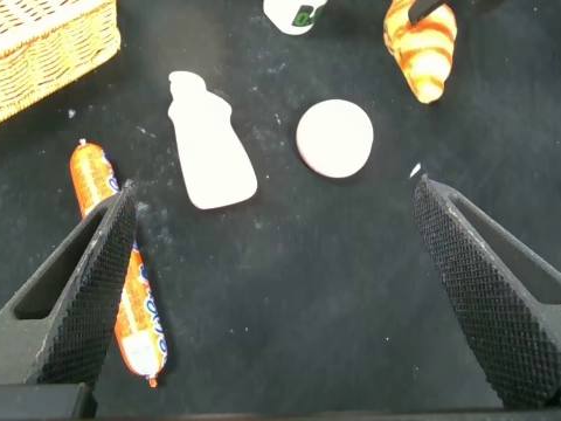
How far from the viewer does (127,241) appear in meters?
0.11

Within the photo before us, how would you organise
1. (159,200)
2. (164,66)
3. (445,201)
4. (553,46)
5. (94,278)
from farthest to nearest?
(553,46) > (164,66) > (159,200) > (445,201) > (94,278)

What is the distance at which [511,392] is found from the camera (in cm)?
8.8

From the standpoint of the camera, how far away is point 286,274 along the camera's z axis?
304 millimetres

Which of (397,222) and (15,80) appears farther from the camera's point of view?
(397,222)

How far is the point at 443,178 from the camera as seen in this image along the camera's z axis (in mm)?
401

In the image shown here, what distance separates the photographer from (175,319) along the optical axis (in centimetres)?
26.2

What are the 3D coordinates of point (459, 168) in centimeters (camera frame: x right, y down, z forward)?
(18.6, -4.3, 41.3)

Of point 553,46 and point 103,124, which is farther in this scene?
point 553,46

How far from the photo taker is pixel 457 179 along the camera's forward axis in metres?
0.41

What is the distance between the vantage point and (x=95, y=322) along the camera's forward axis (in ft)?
0.28

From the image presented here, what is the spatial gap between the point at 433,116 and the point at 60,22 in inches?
14.38

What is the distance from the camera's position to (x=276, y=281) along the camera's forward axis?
29.9cm

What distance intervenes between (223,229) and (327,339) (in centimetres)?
11.8

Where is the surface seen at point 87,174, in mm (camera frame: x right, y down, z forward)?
(-134, -25, 250)

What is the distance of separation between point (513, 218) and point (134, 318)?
387 millimetres

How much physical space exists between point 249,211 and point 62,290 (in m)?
0.24
